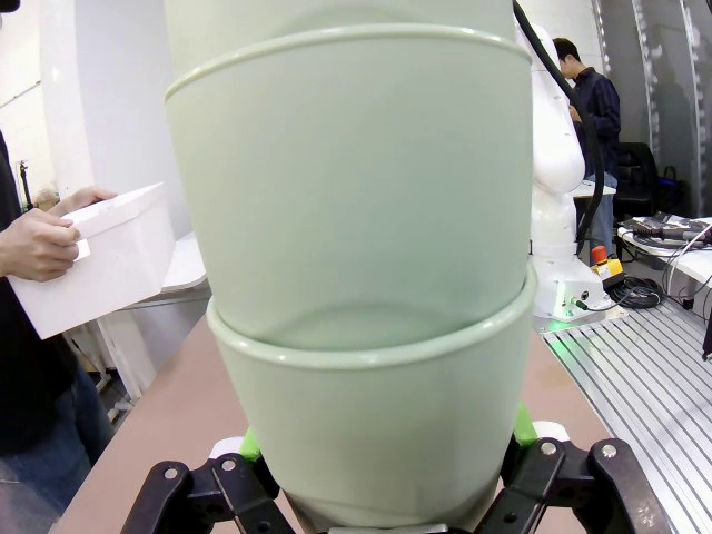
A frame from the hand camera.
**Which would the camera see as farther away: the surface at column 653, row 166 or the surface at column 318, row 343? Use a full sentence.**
From the camera's viewpoint, the farther of the surface at column 653, row 166 and the surface at column 318, row 343 is the surface at column 653, row 166.

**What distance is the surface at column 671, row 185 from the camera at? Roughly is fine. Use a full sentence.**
The camera depth at the surface at column 671, row 185 is 2.4 m.

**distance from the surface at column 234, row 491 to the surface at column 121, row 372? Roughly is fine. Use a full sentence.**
Going straight from the surface at column 234, row 491 to the surface at column 121, row 372 covers 2.4 m.

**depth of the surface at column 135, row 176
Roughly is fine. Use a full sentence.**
Measured from the camera, the surface at column 135, row 176 is 2.1 m away.

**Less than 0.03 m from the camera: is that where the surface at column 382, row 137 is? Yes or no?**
No.

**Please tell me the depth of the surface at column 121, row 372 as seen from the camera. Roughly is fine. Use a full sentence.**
The camera sees the surface at column 121, row 372 at a depth of 2.0 m.

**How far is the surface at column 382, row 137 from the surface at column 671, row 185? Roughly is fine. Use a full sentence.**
The surface at column 382, row 137 and the surface at column 671, row 185 sit about 3.5 m from each other.

